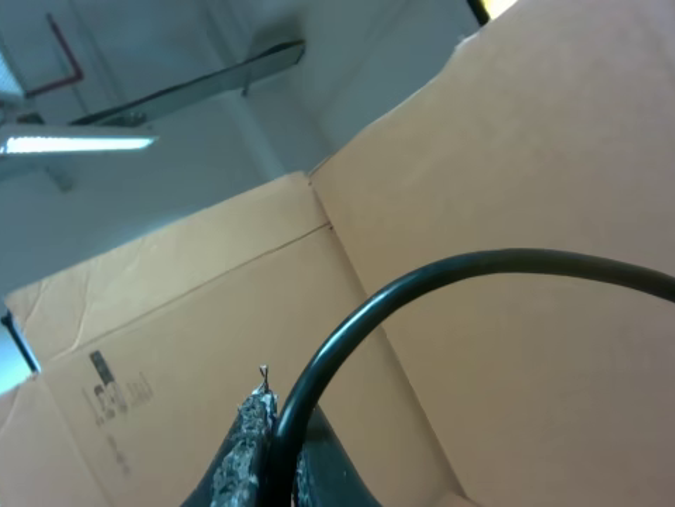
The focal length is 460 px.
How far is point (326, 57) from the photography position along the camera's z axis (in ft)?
10.981

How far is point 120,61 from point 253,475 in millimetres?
3746

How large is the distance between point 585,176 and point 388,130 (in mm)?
293

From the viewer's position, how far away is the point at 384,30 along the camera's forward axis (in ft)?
9.123

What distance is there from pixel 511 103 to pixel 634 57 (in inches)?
4.63

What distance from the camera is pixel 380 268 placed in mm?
868

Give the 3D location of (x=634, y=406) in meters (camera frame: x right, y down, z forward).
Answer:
(0.317, 0.163, 0.519)

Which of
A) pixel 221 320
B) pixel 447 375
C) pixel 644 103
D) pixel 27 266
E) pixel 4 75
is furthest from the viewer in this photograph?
pixel 27 266

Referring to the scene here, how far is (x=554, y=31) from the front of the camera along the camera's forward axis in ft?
1.364

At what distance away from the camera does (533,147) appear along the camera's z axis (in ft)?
1.573

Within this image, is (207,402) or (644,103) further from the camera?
(207,402)

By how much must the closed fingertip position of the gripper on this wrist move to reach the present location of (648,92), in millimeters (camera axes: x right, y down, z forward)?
(250, -159, 281)

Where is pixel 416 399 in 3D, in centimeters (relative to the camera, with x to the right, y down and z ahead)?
(16.7, 31.0, 99.4)

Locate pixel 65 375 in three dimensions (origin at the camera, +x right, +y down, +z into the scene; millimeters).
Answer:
(-488, 219, 774)

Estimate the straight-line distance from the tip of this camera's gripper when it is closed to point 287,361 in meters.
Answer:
0.874

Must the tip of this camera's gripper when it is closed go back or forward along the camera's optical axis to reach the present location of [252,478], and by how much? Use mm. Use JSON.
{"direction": "back", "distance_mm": 35}

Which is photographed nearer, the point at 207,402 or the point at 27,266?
the point at 207,402

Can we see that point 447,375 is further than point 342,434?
No

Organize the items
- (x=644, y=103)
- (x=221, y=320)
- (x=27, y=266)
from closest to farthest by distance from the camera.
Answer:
1. (x=644, y=103)
2. (x=221, y=320)
3. (x=27, y=266)

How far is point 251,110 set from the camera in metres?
3.712

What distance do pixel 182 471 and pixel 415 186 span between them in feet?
2.209

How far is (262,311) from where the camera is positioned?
0.928 m

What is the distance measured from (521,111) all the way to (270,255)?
586 millimetres

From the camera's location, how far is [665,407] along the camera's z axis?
489mm

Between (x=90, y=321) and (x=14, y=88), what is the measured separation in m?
2.786

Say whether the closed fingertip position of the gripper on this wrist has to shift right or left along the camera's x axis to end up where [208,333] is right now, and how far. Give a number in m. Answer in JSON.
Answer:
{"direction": "left", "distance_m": 0.246}

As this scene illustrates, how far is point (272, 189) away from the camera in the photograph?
0.963m
